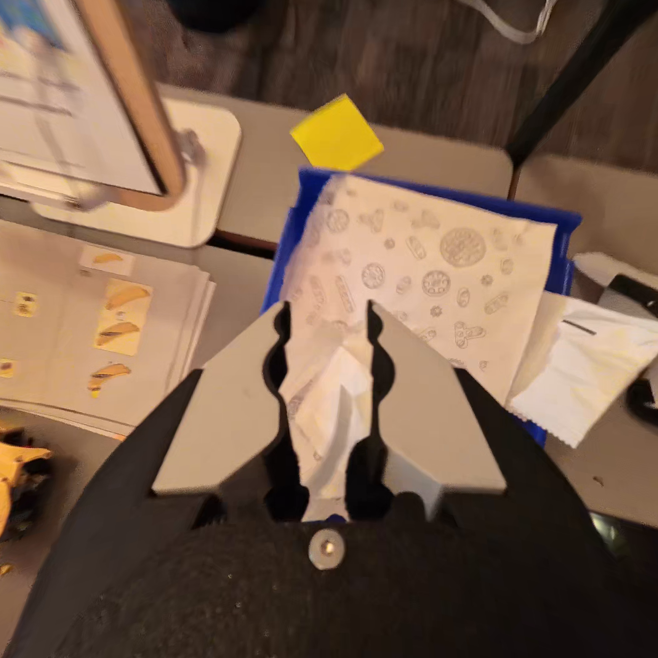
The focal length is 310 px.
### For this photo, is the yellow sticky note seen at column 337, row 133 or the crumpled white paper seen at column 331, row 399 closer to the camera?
the crumpled white paper

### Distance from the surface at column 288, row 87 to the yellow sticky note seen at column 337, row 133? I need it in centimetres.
96.9 cm

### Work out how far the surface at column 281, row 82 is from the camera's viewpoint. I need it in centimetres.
109.3 cm

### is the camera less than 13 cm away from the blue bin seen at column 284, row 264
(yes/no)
no

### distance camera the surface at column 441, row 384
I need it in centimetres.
8.7 cm

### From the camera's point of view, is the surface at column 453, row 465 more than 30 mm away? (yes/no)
yes

